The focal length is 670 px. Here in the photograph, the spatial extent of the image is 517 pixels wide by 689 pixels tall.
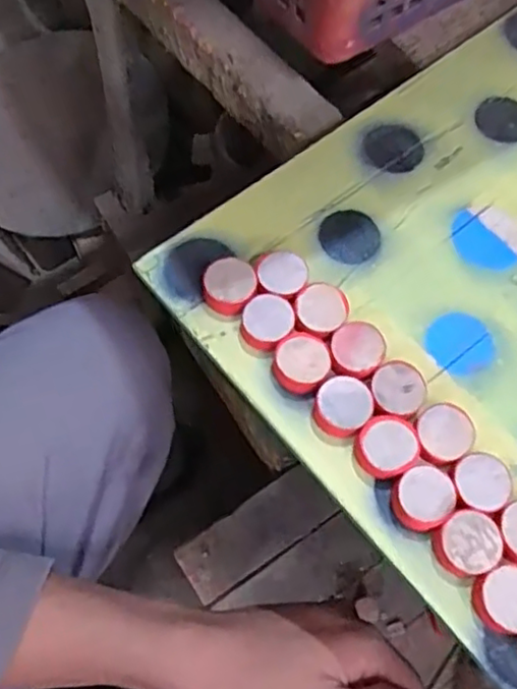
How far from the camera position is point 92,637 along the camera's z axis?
0.306 meters

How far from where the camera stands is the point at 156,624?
315 mm

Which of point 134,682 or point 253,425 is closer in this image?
point 134,682

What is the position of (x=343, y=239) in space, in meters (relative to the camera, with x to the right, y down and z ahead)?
(0.038, -0.047, 0.305)

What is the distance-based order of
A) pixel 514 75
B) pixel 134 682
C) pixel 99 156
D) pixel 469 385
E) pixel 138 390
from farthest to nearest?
pixel 99 156 > pixel 138 390 > pixel 514 75 > pixel 134 682 > pixel 469 385

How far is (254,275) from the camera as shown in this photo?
0.281m

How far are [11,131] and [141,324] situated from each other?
2.242 feet

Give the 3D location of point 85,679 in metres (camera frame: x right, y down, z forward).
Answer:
(-0.080, 0.156, 0.311)

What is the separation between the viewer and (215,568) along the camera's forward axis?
0.552 metres

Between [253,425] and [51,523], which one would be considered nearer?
[51,523]

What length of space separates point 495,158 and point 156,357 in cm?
23.0

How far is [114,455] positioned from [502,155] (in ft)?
0.868

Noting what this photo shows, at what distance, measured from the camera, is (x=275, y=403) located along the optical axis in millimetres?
271

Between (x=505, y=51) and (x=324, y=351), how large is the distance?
20.5 centimetres

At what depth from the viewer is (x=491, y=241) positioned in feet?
1.010

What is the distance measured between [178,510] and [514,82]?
64.4 cm

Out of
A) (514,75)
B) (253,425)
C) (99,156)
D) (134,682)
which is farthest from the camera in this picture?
(99,156)

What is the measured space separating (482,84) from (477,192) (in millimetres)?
68

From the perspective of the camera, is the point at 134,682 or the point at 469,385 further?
the point at 134,682

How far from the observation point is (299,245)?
11.89 inches

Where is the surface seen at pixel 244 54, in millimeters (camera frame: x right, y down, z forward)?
(-8, -166, 384)

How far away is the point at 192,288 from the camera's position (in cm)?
29.1

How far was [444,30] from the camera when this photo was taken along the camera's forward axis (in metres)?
0.373
